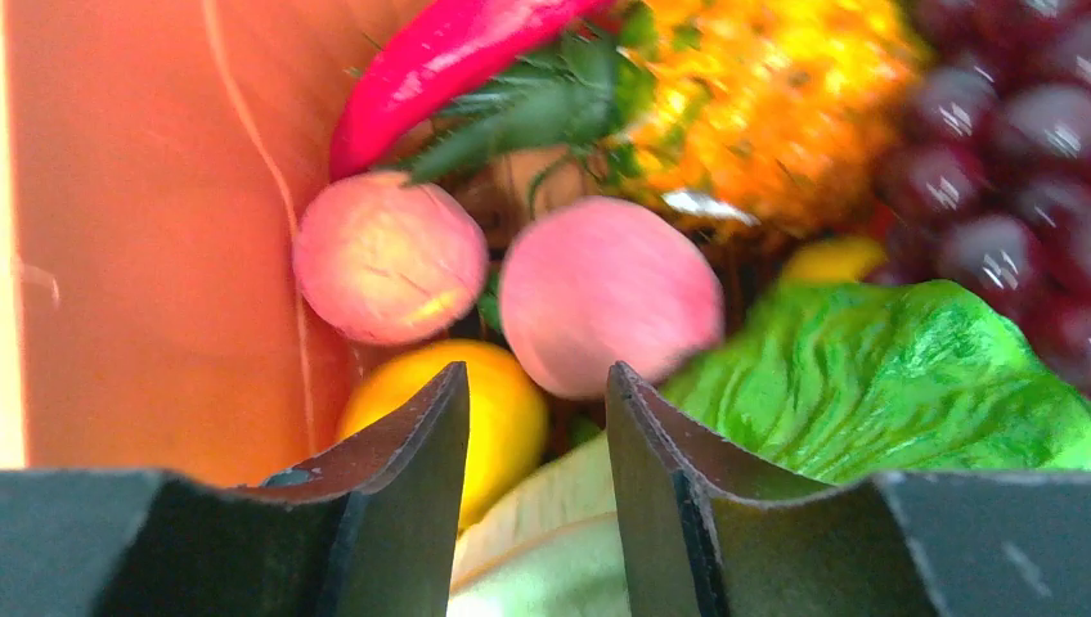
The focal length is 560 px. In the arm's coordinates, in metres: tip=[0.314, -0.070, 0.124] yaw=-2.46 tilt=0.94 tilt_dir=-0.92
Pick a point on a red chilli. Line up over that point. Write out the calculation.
Red chilli: at (467, 37)
Where the gripper would land: (534, 367)
Gap right in the picture: about -0.021 m
Gap up in the picture: about 0.103 m
Picture right, in the arm's axes = (cos(yaw), sin(yaw)) = (cos(-2.46), sin(-2.46)) = (-0.777, -0.630)
Picture up, in the arm's axes = (-sin(yaw), cos(yaw)) = (0.630, -0.777)
Move = gap right * picture right + gap up * picture up = -0.021 * (-0.777, -0.630) + 0.103 * (0.630, -0.777) = (0.081, -0.067) m
Target = tip + move = (0.314, -0.070) + (0.081, -0.067) = (0.395, -0.137) m
Distance to move = sqrt(0.081^2 + (-0.067)^2) = 0.105 m
Already lined up (within 0.02 m)? 0.105 >= 0.02, so no
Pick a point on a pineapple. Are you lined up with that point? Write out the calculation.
Pineapple: at (728, 103)
Where the gripper would land: (534, 367)
Gap right in the picture: about 0.056 m
Gap up in the picture: about 0.077 m
Picture right, in the arm's axes = (cos(yaw), sin(yaw)) = (cos(-2.46), sin(-2.46)) = (-0.777, -0.630)
Picture up, in the arm's axes = (-sin(yaw), cos(yaw)) = (0.630, -0.777)
Move = gap right * picture right + gap up * picture up = 0.056 * (-0.777, -0.630) + 0.077 * (0.630, -0.777) = (0.005, -0.095) m
Target = tip + move = (0.314, -0.070) + (0.005, -0.095) = (0.319, -0.165) m
Distance to move = sqrt(0.005^2 + (-0.095)^2) = 0.095 m
Lined up (within 0.02 m)? 0.095 >= 0.02, so no
